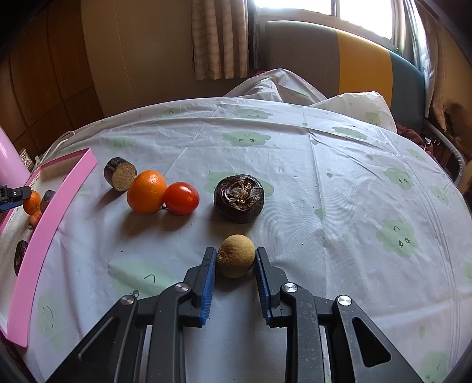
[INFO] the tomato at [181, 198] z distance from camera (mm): 143
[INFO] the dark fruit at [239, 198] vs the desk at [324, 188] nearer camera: dark fruit
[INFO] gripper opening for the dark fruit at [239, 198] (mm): 40
